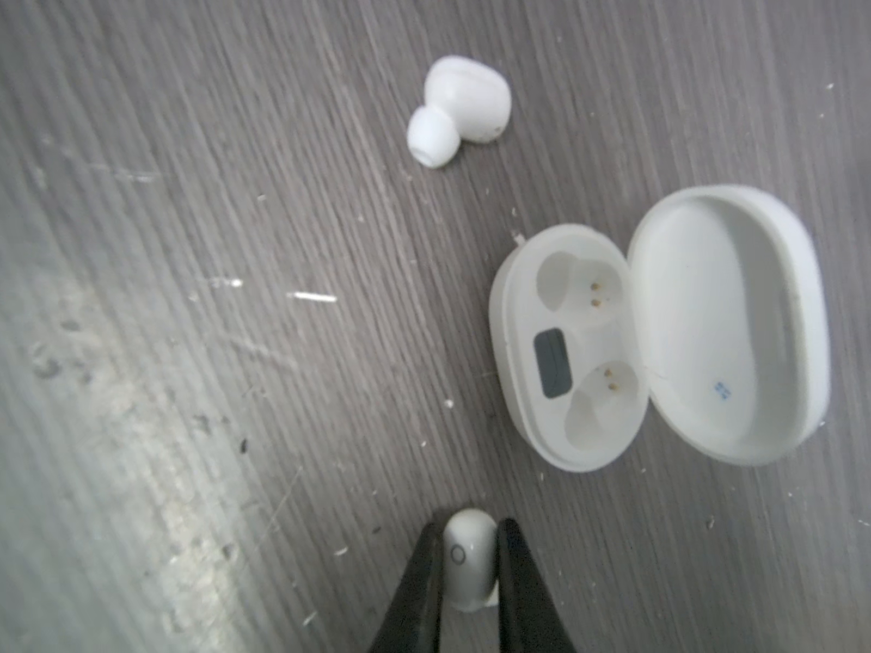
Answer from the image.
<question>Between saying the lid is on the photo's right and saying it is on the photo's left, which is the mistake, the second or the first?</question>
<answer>the second</answer>
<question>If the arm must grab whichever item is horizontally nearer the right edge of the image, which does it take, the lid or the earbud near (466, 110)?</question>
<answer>the lid</answer>
